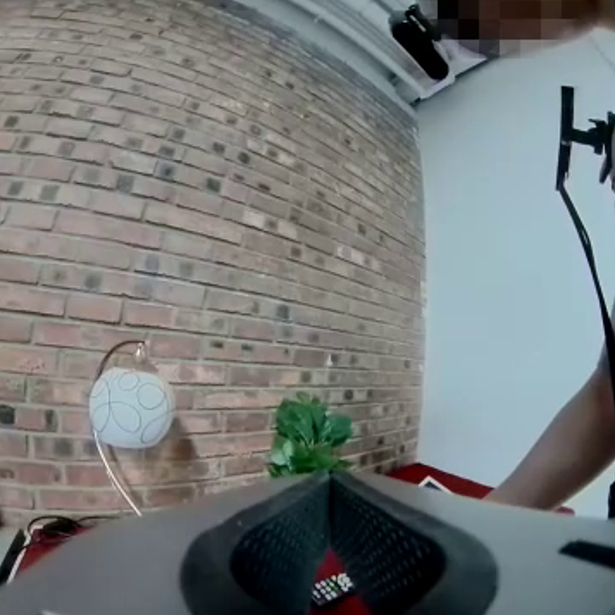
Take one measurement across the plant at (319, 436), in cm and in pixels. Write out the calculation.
Real size ≈ 17.7 cm
Edges: (276, 434), (348, 438)
Apparent size = √((348 − 276)² + (438 − 434)²) = 72 px
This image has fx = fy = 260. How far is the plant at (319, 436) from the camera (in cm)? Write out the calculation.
Distance from the camera = focal length × real size ÷ apparent size = 260 × 17.7 ÷ 72 = 63.9 cm
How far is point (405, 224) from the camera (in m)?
1.065
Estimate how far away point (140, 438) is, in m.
0.316
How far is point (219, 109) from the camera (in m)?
0.577
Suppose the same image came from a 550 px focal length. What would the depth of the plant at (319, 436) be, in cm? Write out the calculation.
Distance from the camera = focal length × real size ÷ apparent size = 550 × 17.7 ÷ 72 = 135.2 cm
